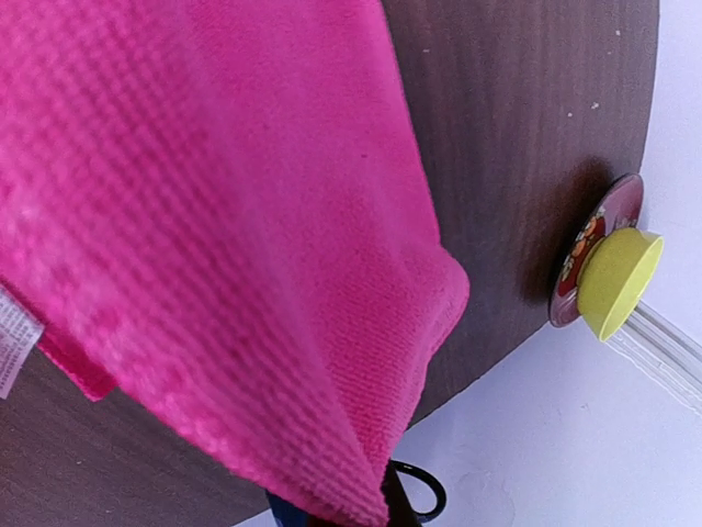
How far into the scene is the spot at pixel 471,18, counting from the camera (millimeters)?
roughly 127 mm
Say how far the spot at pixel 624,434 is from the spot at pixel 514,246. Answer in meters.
roughly 0.264 m
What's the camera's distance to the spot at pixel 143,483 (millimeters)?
roughly 171 mm
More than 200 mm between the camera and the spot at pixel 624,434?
yes
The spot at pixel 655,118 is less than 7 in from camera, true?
no
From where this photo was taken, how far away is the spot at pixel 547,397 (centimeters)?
roughly 34.5 cm
